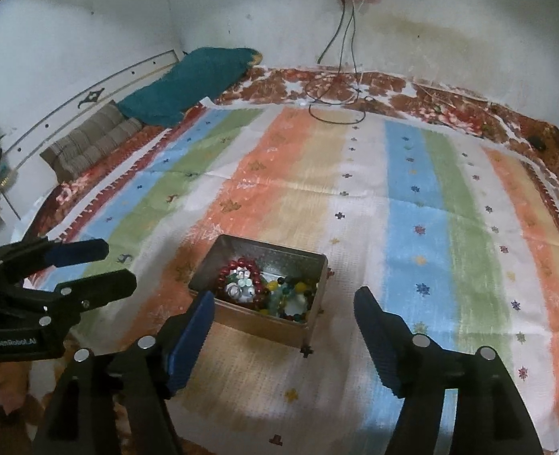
Q: the camera and the point at <118, 173> less than 0.4 m apart? Answer yes or no.
A: no
Q: the camera and the point at <474, 360> less than 0.036 m apart? Answer yes or no.
A: no
Q: the camera and the point at <150, 308> less than 0.13 m apart? Answer yes or no.
A: no
Q: the camera and the point at <214, 138> less than 0.3 m apart? Answer yes or no.
A: no
Q: the camera and the point at <216, 222> less than 0.2 m apart? Answer yes or no.
A: no
Q: the camera and the point at <357, 363> less than 0.1 m apart? Answer yes or no.
A: no
Q: Less than 0.3 m between the lens and the point at <459, 75>? Answer yes or no.
A: no
Q: Measure the straight-line distance from the point at <474, 360> to the point at <357, 363>.
A: 0.208 m
